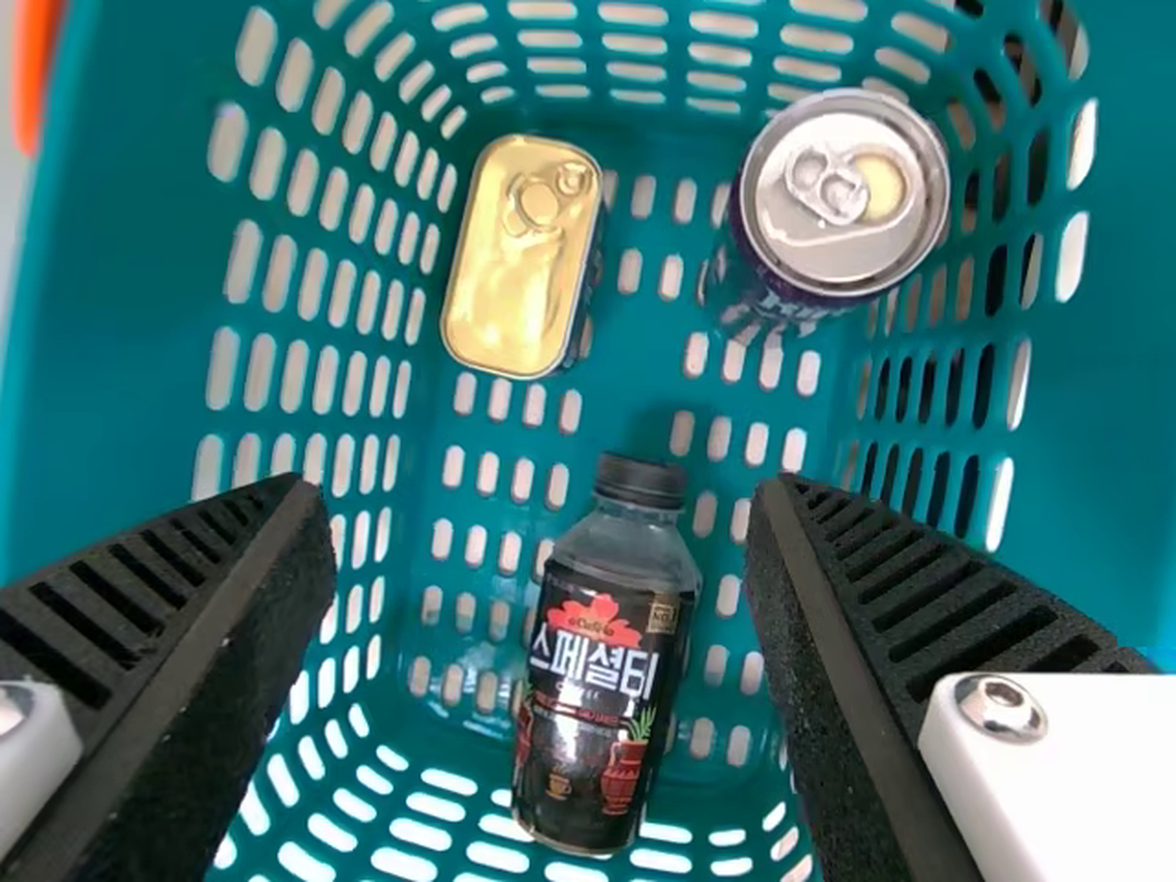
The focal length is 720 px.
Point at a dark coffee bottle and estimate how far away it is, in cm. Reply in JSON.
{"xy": [612, 671], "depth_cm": 28.3}
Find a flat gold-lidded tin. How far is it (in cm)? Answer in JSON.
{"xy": [522, 258], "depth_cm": 30.4}
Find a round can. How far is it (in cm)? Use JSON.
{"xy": [840, 193], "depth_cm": 19.0}
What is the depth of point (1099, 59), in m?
0.176
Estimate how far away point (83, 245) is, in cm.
16.7
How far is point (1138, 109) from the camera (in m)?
0.162
